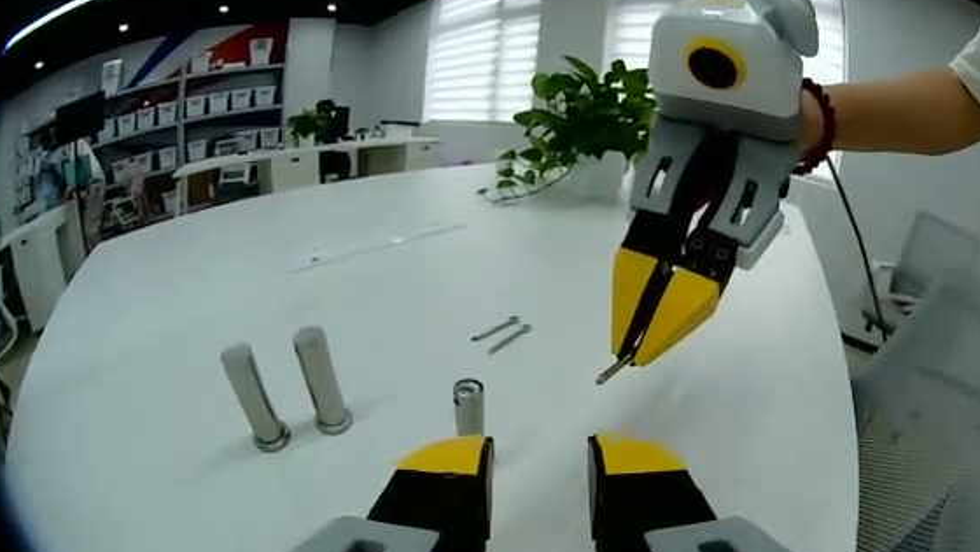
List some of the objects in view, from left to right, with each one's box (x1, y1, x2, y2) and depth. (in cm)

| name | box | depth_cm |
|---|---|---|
| metal cylinder | [220, 343, 290, 452] | 16.2 |
| metal cylinder | [294, 326, 352, 435] | 18.7 |
| metal cylinder | [453, 379, 485, 436] | 15.6 |
| green potted plant | [481, 56, 656, 202] | 79.6 |

